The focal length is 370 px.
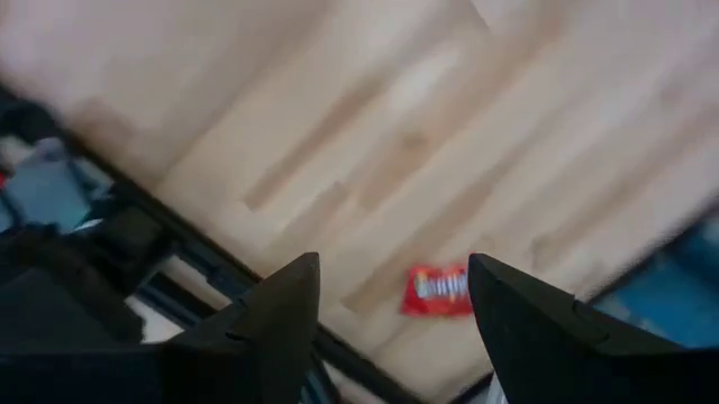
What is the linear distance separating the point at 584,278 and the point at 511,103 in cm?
20.5

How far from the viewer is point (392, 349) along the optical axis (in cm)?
37.8

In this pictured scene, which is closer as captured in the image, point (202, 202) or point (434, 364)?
point (202, 202)

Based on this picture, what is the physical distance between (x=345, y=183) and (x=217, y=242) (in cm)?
12.3

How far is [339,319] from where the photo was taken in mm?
357

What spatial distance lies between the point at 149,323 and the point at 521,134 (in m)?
0.365

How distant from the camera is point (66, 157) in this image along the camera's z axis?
25.3 centimetres

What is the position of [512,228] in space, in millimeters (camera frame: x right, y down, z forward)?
(141, 21, 342)

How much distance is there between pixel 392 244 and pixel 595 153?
0.656ft

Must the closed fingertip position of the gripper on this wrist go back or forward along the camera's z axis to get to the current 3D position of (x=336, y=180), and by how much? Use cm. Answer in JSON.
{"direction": "forward", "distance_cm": 19.7}

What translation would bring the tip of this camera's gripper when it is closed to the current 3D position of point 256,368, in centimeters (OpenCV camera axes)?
(-2.7, 0.8, -5.0)

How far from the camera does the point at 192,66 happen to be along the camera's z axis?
26.4cm

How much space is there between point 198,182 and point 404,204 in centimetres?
17.4

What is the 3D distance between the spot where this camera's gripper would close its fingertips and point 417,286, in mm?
238

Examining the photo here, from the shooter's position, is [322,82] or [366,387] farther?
[366,387]

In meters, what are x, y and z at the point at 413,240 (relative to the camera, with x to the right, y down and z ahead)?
(0.047, 0.032, 0.335)

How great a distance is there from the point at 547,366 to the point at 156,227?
0.270m

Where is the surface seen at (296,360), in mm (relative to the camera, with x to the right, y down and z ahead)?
(-15, 35, 81)

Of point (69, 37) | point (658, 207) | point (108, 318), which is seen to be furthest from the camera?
point (658, 207)

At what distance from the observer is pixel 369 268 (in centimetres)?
34.0

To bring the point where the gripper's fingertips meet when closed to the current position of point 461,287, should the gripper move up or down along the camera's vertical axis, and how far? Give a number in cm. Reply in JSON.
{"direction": "down", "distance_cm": 5.8}

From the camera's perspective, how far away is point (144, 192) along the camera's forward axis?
28.5cm

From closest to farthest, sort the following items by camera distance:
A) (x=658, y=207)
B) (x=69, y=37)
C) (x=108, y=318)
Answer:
(x=108, y=318)
(x=69, y=37)
(x=658, y=207)

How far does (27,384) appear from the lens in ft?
0.117

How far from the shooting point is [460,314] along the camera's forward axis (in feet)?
1.194

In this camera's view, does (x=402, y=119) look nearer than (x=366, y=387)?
Yes

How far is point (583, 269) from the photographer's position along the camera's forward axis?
0.368 meters
